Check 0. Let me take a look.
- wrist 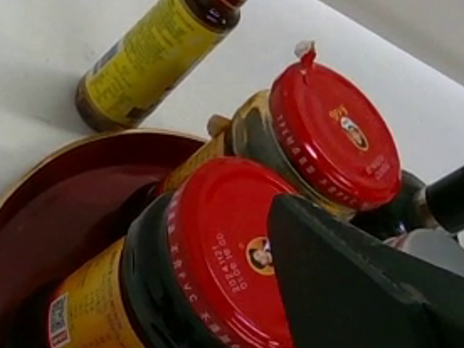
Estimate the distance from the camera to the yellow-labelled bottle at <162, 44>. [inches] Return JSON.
{"answer_in": 12.9}
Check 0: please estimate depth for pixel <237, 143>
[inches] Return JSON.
{"answer_in": 10.8}
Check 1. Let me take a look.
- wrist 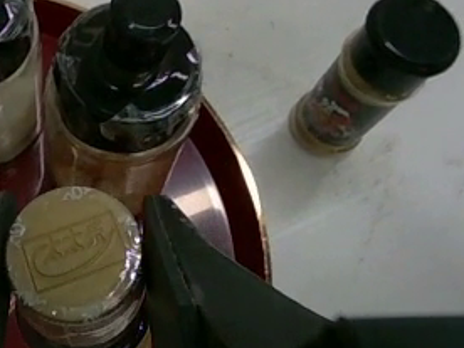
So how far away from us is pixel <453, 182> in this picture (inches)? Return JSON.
{"answer_in": 15.6}
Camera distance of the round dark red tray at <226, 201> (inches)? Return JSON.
{"answer_in": 13.7}
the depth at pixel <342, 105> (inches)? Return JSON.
{"answer_in": 13.0}
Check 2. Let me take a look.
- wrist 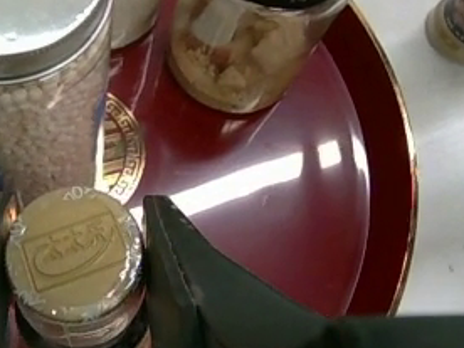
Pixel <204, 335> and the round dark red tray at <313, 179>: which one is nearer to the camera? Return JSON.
{"answer": "pixel <204, 335>"}
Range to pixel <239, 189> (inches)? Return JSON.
{"answer_in": 12.1}
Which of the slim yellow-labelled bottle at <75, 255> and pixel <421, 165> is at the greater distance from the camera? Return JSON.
{"answer": "pixel <421, 165>"}
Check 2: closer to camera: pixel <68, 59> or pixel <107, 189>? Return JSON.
{"answer": "pixel <68, 59>"}
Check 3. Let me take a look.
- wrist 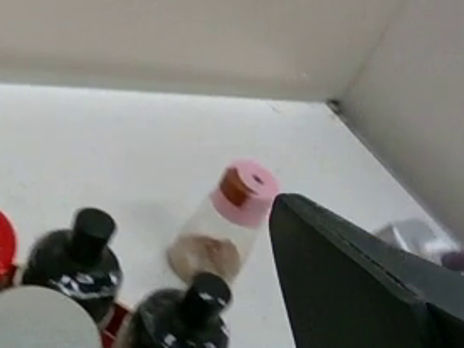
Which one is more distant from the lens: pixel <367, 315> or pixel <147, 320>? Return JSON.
{"answer": "pixel <147, 320>"}
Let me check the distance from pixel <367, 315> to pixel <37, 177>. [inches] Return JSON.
{"answer_in": 20.6}
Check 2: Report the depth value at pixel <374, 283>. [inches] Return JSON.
{"answer_in": 11.7}
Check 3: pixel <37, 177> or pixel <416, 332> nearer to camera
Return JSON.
{"answer": "pixel <416, 332>"}
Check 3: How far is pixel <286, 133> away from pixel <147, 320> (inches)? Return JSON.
{"answer_in": 20.4}
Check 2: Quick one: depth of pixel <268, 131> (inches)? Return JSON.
{"answer_in": 12.6}
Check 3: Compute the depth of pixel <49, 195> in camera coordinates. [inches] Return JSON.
{"answer_in": 22.7}
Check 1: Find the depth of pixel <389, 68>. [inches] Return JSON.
{"answer_in": 11.5}
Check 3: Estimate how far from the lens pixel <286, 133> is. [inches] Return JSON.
{"answer_in": 33.9}
